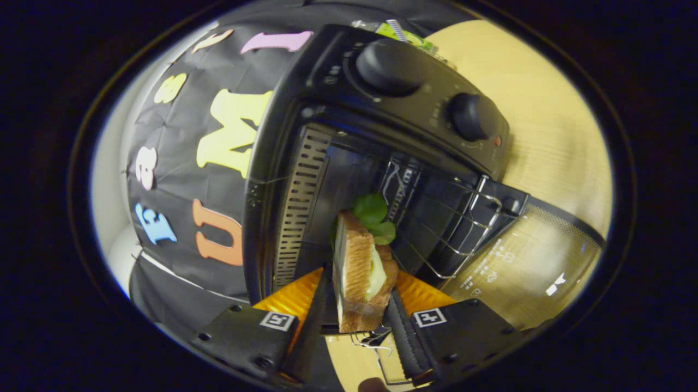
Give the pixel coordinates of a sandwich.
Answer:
[360,273]

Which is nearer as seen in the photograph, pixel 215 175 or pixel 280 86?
pixel 280 86

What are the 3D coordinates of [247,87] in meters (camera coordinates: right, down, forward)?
(-0.388, -0.486, 0.431)

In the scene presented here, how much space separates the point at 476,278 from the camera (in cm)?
12.7

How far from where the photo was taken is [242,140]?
0.491m

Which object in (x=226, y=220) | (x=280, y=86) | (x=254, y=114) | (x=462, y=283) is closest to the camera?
(x=280, y=86)

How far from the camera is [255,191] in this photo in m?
0.090

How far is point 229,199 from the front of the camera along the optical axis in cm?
54.2

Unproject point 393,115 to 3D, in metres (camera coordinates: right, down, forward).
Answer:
(0.021, -0.053, 0.082)

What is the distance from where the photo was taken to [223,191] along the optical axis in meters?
0.533

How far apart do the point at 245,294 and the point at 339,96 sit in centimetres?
96.1

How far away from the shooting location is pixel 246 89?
0.432 m

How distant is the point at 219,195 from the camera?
1.754 ft

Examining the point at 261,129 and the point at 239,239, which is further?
the point at 239,239

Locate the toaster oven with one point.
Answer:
(382,153)

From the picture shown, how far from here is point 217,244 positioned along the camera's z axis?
0.579m

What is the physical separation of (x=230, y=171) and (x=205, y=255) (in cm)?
49.2

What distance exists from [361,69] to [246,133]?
59.2cm

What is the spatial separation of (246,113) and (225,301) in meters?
0.991
